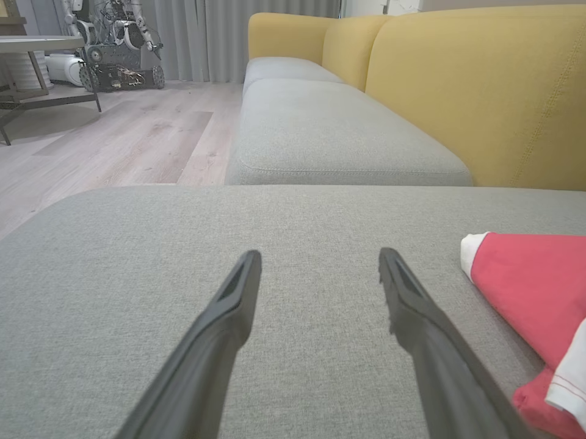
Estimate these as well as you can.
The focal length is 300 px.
Measured from the camera, the farther of the spot at (243,69) and the spot at (533,50) is the spot at (243,69).
Measured from the camera, the farther of the spot at (160,30) and the spot at (38,397) is the spot at (160,30).
Measured from the camera, the farther of the spot at (337,355) and the spot at (195,62) is the spot at (195,62).
